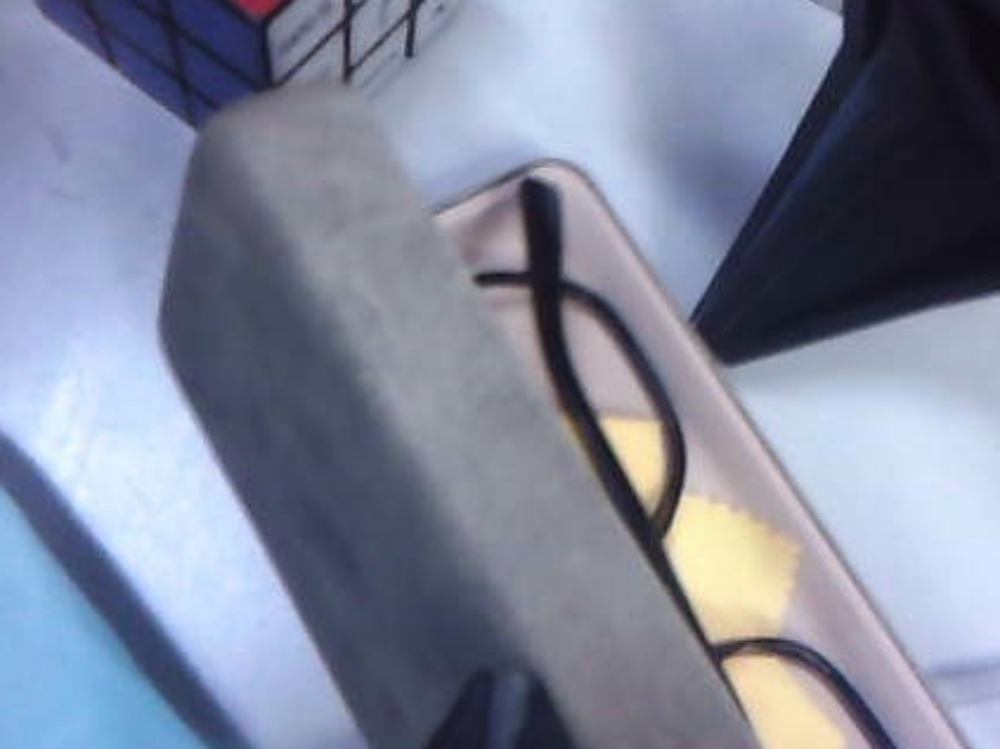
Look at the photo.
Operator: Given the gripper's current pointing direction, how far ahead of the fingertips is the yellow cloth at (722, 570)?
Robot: About 7.7 centimeters
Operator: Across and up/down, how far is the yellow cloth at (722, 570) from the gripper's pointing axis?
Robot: 2.8 centimeters right, 6.3 centimeters down
